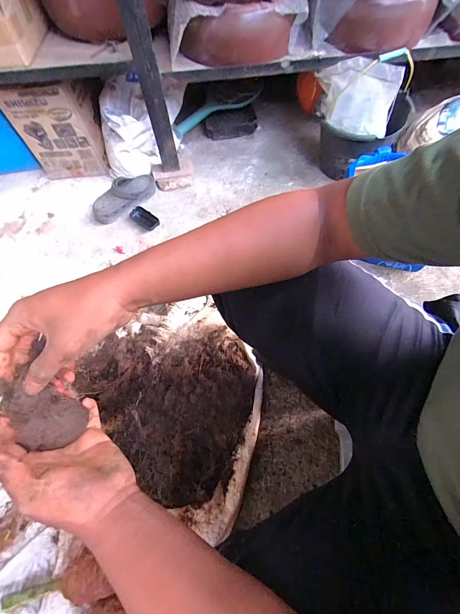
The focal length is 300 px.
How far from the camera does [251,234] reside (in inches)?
12.52

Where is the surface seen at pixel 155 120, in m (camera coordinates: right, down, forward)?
(-0.219, -0.547, 0.865)

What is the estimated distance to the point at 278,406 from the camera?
0.720m

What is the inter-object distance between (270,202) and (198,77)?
2.135 ft

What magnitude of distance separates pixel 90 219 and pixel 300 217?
0.874m

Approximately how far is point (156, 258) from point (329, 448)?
2.016ft

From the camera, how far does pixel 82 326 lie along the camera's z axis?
0.858ft

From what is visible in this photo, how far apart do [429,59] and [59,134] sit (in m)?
1.109

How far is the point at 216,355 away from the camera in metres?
0.754

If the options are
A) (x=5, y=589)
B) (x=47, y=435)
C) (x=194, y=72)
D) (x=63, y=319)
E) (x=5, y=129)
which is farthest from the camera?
(x=5, y=129)

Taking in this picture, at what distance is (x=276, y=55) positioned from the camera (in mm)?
834

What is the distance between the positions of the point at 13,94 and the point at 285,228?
100.2 centimetres

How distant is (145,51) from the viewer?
28.07 inches

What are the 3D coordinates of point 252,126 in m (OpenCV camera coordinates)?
(0.081, -0.659, 1.076)

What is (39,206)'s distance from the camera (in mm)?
1041

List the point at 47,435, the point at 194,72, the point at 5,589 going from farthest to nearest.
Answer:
the point at 194,72 → the point at 5,589 → the point at 47,435

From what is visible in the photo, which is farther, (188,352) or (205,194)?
(205,194)

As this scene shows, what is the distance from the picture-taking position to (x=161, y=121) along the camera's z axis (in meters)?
0.875

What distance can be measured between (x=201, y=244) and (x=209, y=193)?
2.567 feet

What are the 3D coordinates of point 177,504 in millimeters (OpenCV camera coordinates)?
(-108, 409, 610)

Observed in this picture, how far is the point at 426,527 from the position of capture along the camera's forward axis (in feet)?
1.146

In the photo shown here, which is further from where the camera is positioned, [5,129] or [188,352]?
[5,129]

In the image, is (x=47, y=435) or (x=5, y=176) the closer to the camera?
(x=47, y=435)
